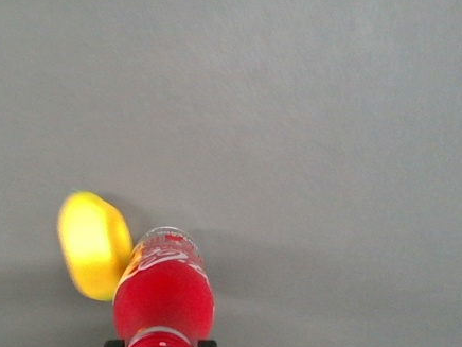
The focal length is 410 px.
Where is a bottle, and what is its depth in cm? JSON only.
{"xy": [162, 307], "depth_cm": 16.7}
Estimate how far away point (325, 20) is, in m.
0.313
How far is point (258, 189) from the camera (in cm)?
33.4
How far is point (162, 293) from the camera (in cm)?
17.5
